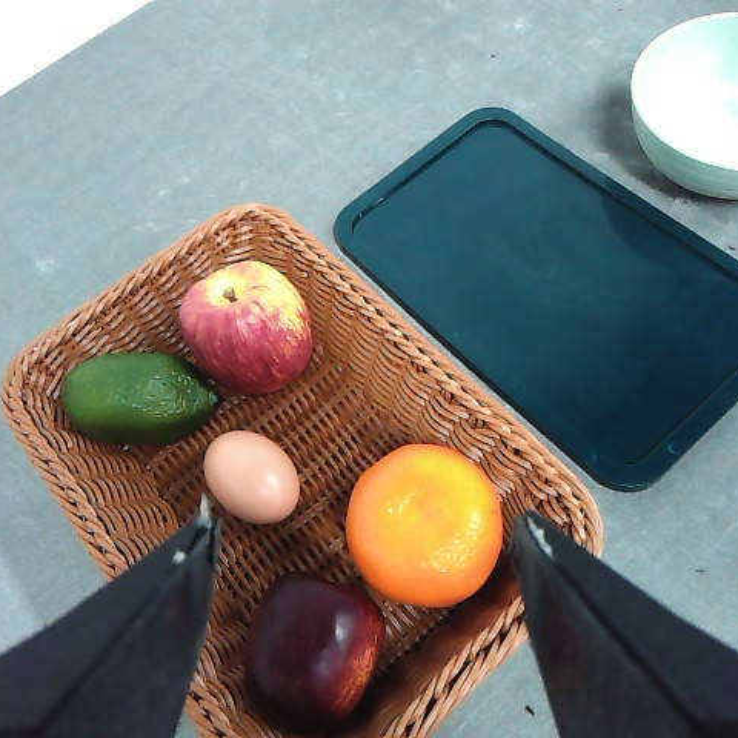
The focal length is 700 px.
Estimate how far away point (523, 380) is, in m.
0.418
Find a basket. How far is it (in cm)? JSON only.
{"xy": [378, 391], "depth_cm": 40.9}
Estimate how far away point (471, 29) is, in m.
0.574
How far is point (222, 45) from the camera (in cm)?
61.1
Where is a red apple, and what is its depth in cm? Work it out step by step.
Position in the image: (246, 326)
Edges: (217, 270), (279, 387)
Apparent size = sqrt((279 - 217)^2 + (387 - 270)^2) = 132 px
Real size ≈ 7.6 cm
Distance from the camera = focal length * real size / apparent size = 700 * 7.6 / 132 = 40.3 cm
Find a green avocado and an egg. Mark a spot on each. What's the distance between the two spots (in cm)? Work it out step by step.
Green avocado: pixel (123, 398), depth ≈ 38.3 cm
Egg: pixel (252, 477), depth ≈ 36.4 cm
Offset in the image plane ≈ 8.4 cm
Depth offset = 38.3 - 36.4 = 1.9 cm
Total distance = sqrt(offset in the image plane^2 + depth offset^2) = sqrt(8.4^2 + 1.9^2) = 8.6 cm
